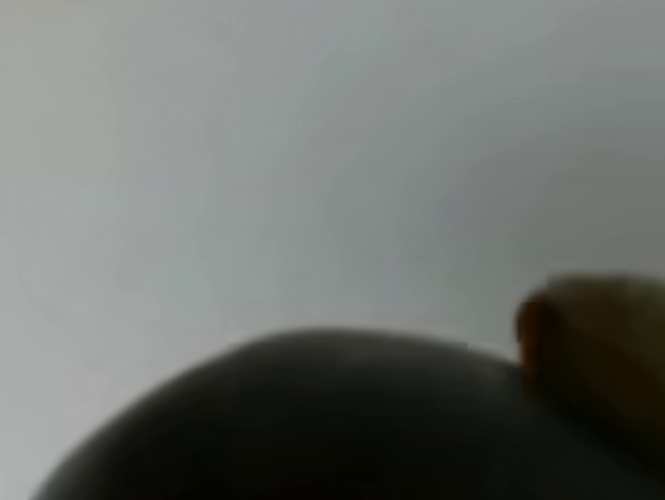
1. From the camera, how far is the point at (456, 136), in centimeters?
16.6 centimeters
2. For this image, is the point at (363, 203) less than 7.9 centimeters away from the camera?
no
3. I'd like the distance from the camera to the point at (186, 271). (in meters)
0.176 meters
